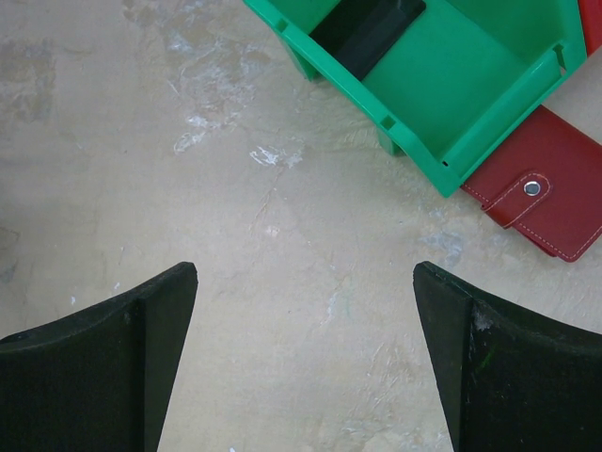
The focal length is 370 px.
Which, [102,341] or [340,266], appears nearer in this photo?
[102,341]

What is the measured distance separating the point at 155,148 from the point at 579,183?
0.334 meters

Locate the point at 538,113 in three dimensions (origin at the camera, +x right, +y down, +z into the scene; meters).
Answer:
(0.155, -0.079, 0.245)

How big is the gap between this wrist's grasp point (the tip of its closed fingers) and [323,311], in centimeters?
16.1

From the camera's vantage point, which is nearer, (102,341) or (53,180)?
(102,341)

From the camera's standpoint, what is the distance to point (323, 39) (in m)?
0.292

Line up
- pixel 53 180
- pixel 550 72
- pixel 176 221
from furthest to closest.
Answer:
pixel 53 180 → pixel 176 221 → pixel 550 72

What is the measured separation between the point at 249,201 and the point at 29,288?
0.849 ft

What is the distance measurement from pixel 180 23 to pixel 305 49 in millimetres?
173

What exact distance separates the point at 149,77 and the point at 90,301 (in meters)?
0.221

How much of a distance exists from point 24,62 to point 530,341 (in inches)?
18.98

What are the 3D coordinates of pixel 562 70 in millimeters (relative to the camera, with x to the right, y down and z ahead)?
(159, -100, 226)

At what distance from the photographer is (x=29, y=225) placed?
37.3 cm

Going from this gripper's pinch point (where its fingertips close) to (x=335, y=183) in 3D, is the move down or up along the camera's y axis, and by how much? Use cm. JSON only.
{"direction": "up", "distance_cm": 5.4}

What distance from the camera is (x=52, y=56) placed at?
1.181 ft

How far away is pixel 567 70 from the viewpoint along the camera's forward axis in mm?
226

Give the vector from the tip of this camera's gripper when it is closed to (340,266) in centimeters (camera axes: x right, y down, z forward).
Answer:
(2.7, 1.3, 14.9)

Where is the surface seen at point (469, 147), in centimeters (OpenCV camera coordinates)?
(10.3, -5.3, 23.3)

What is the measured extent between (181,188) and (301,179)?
11.1 centimetres

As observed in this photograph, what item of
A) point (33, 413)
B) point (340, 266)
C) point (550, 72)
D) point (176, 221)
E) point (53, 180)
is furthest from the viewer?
point (53, 180)

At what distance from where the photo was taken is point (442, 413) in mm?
282

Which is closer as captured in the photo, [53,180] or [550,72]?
[550,72]

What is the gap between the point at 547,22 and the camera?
0.213 metres

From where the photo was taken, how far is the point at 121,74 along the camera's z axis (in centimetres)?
34.2

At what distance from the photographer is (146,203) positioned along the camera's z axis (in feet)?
1.113

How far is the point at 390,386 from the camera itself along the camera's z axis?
29.1 cm

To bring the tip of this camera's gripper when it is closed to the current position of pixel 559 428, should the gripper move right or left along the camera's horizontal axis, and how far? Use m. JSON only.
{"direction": "right", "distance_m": 0.048}
